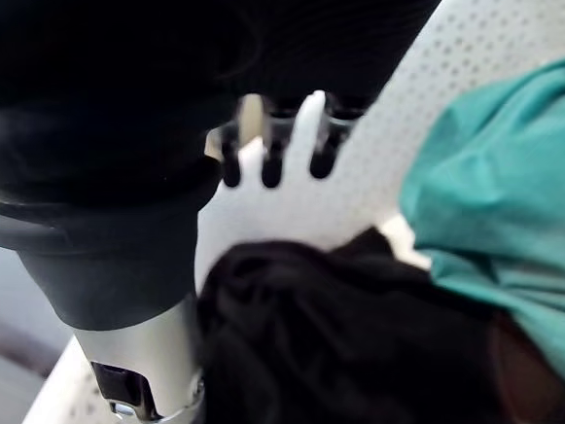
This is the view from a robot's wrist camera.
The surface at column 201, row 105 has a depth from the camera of 5.5 cm.
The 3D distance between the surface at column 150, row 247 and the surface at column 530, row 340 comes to 15.8 cm.
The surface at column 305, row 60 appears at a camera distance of 7.2 cm.
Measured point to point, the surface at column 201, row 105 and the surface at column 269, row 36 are 2.5 cm apart.
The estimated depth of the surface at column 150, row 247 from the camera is 5.9 cm.
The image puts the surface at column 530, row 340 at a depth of 12.8 cm.
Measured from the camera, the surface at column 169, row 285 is 6.6 cm away.
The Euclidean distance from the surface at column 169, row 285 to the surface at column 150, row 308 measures 0.7 cm.
